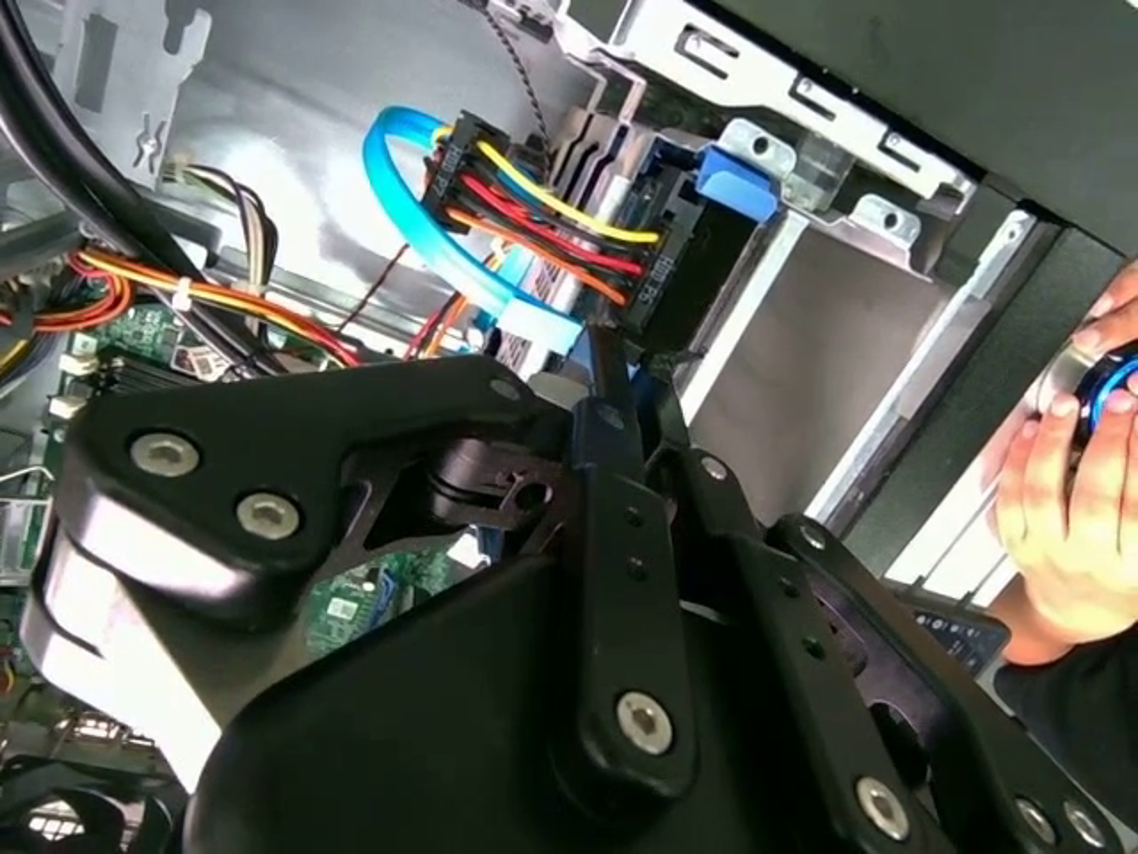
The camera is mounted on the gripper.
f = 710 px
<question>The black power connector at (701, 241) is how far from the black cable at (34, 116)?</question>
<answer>15.5 cm</answer>
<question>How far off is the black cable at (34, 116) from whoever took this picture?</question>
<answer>15.9 cm</answer>
